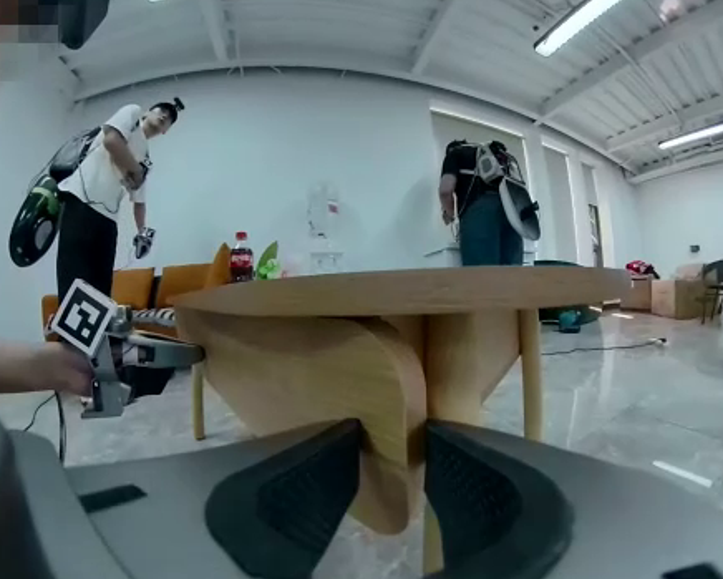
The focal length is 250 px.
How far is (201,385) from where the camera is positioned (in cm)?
69.5

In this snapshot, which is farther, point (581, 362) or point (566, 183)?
point (566, 183)

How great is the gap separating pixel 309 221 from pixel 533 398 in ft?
6.018

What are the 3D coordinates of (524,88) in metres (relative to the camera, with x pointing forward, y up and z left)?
(2.338, 2.661, -2.006)

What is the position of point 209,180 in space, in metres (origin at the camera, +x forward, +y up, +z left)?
(2.008, 0.966, 1.358)

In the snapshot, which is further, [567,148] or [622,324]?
[567,148]

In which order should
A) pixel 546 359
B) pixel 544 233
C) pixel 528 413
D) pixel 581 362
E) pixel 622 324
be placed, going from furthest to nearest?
pixel 544 233, pixel 622 324, pixel 546 359, pixel 581 362, pixel 528 413

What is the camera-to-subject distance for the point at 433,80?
7.460 ft

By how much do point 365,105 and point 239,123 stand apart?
4.108ft

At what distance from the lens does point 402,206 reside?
2332 mm

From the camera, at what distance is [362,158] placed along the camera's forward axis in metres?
2.274

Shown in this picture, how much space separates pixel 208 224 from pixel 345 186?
1.250m

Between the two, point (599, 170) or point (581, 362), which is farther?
point (599, 170)

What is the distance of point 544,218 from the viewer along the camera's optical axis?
2.788m

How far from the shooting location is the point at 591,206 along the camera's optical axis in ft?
10.540

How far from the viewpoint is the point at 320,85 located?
2216 mm

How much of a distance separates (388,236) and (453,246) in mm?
653

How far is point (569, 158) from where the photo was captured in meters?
3.072

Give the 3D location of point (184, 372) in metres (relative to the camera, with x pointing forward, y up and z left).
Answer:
(1.384, -0.499, 1.116)

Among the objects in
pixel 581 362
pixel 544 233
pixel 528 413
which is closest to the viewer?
pixel 528 413

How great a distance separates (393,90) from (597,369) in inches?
123.08

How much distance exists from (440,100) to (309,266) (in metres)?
2.521

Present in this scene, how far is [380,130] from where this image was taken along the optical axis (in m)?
2.324
